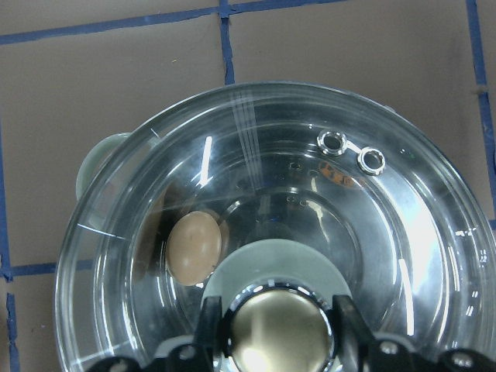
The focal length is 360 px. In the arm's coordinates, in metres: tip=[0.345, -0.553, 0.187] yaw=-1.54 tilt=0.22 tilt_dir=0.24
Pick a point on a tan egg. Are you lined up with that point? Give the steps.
Tan egg: pixel (195, 240)
Where the gripper would land: (276, 315)
Gap right in the picture ≈ -0.057 m
Gap up in the picture ≈ 0.030 m
Picture right, in the arm's axes = (cos(yaw), sin(yaw)) = (cos(-1.54), sin(-1.54)) = (0.031, -1.000)
Picture up, in the arm's axes = (-sin(yaw), cos(yaw)) = (1.000, 0.031)
Move = gap right · picture right + gap up · picture up = -0.057 · (0.031, -1.000) + 0.030 · (1.000, 0.031) = (0.028, 0.058) m
New position = tip + move = (0.345, -0.553) + (0.028, 0.058) = (0.373, -0.495) m
Length of the move = √(0.028² + 0.058²) = 0.064 m
Lined up (within 0.02 m)? 0.064 ≥ 0.02, so no
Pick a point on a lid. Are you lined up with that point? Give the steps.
Lid: pixel (315, 167)
Where the gripper would land: (276, 315)
Gap right in the picture ≈ 0.030 m
Gap up in the picture ≈ 0.078 m
Picture right, in the arm's axes = (cos(yaw), sin(yaw)) = (cos(-1.54), sin(-1.54)) = (0.031, -1.000)
Picture up, in the arm's axes = (-sin(yaw), cos(yaw)) = (1.000, 0.031)
Move = gap right · picture right + gap up · picture up = 0.030 · (0.031, -1.000) + 0.078 · (1.000, 0.031) = (0.079, -0.028) m
New position = tip + move = (0.345, -0.553) + (0.079, -0.028) = (0.424, -0.581) m
Length of the move = √(0.079² + (-0.028)²) = 0.084 m
Lined up (within 0.02 m)? 0.084 ≥ 0.02, so no
